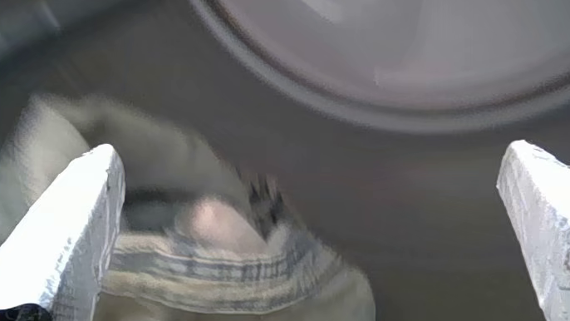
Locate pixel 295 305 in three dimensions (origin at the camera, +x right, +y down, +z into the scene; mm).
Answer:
(4, 63, 233)

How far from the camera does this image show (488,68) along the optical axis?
0.620 meters

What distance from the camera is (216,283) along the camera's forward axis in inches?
8.90

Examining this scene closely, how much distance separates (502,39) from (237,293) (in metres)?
0.492

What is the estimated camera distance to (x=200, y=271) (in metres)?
0.227

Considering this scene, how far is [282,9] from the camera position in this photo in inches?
25.51

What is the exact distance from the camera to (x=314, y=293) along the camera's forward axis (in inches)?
9.54

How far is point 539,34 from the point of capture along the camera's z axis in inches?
23.15

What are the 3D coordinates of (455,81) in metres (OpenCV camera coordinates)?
(0.197, -0.091, 0.638)

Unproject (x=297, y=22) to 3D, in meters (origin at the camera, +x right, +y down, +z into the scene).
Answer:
(0.014, -0.163, 0.647)

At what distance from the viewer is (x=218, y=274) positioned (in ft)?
0.752

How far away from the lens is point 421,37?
63.1 cm

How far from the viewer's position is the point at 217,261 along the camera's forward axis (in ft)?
0.769
